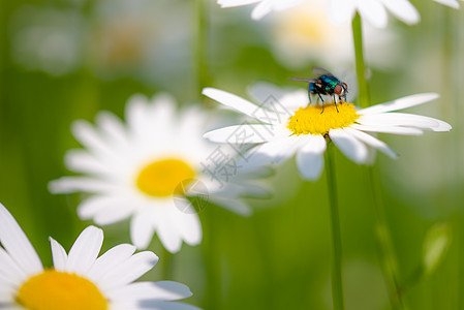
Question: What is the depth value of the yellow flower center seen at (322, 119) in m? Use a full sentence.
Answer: The estimated depth of the yellow flower center seen at (322, 119) from the camera is 0.149 meters.

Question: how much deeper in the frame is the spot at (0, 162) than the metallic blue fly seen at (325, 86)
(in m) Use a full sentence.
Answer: The difference in camera distance, the spot at (0, 162) minus the metallic blue fly seen at (325, 86), is 0.081 meters.

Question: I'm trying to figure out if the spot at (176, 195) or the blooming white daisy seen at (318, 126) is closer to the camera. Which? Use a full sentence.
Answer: Between the blooming white daisy seen at (318, 126) and the spot at (176, 195), the nearer to the camera turns out to be the blooming white daisy seen at (318, 126).

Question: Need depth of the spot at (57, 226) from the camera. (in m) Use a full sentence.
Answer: Measured from the camera, the spot at (57, 226) is 0.230 meters away.

